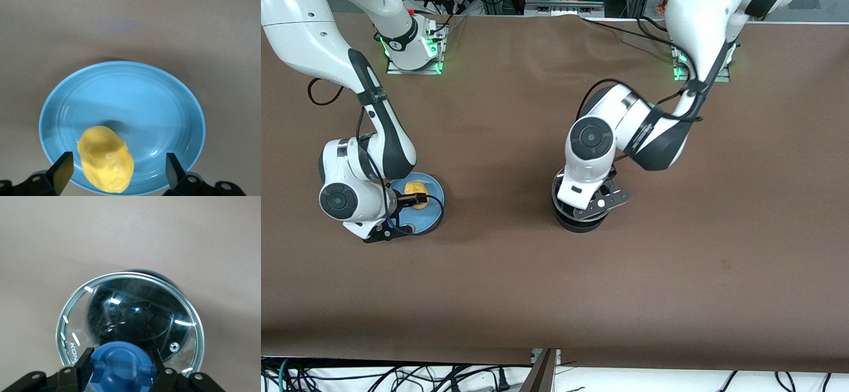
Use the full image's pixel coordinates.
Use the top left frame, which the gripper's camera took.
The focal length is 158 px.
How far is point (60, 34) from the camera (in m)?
0.163
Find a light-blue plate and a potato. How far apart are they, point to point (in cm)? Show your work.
Light-blue plate: pixel (163, 106), depth ≈ 19.0 cm
Potato: pixel (107, 163), depth ≈ 16.4 cm
Difference across the image ≈ 8.6 cm
Depth difference = 19.0 − 16.4 = 2.6 cm
Total distance = √(difference across the image² + depth difference²) = √(8.6² + 2.6²) = 9.0 cm
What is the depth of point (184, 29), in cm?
16.2
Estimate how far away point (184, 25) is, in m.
0.160
